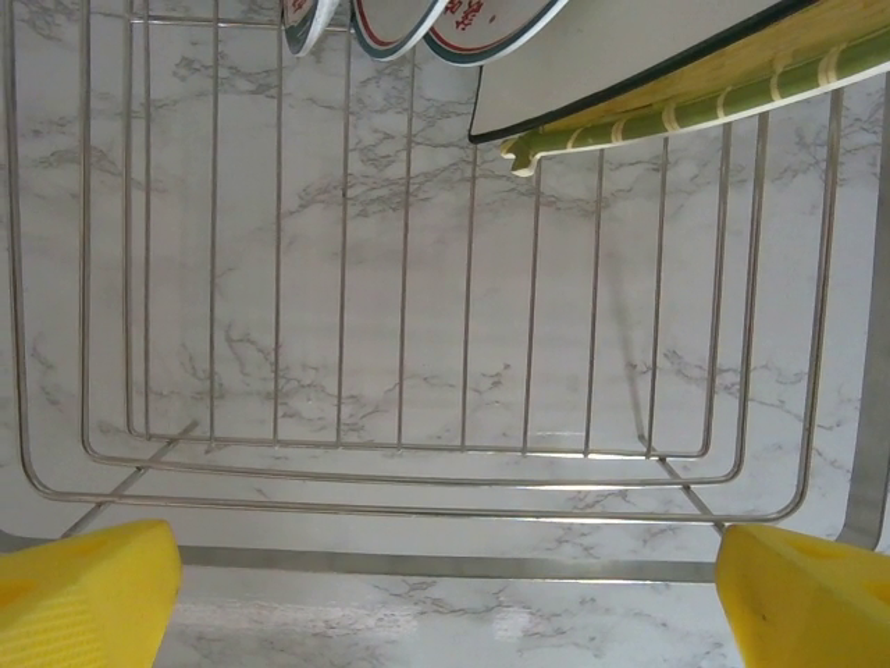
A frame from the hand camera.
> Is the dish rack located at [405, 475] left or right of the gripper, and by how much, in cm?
2.3 cm left
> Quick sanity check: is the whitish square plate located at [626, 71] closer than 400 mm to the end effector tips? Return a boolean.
True
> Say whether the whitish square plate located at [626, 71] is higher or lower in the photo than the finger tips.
Higher
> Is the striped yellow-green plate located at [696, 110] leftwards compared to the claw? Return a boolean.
False
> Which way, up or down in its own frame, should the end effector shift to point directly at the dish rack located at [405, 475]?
Down
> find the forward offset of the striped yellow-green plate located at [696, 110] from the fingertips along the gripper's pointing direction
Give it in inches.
4.9 in
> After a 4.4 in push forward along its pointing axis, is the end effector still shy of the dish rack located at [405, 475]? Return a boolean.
True
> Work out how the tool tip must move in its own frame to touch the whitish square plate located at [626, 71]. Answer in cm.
5.6 cm right, then 7.7 cm up, then 12.2 cm forward
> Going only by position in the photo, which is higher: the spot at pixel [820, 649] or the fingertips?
The fingertips
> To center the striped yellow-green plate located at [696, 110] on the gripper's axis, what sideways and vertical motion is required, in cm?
8.0 cm right, then 6.5 cm up
